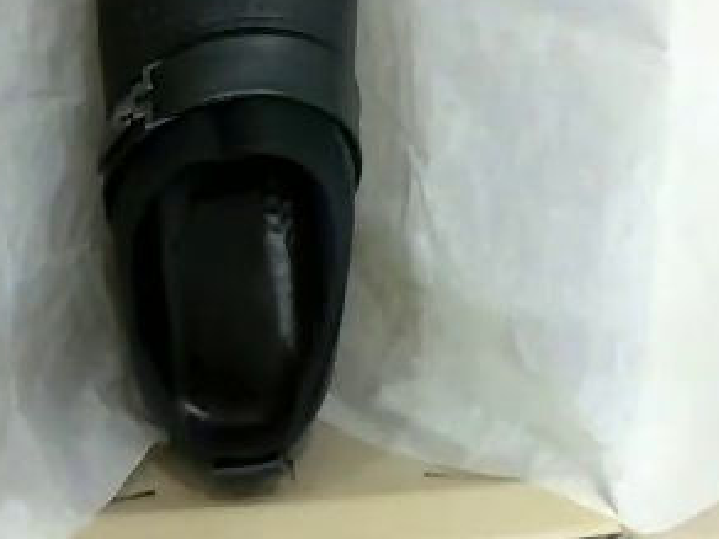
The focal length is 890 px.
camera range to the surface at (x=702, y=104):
25.3 centimeters
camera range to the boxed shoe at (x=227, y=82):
24.8 centimeters
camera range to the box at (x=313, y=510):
28.2 centimeters
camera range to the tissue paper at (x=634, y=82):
24.4 centimeters
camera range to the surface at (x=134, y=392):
29.7 centimeters
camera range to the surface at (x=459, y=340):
29.5 centimeters
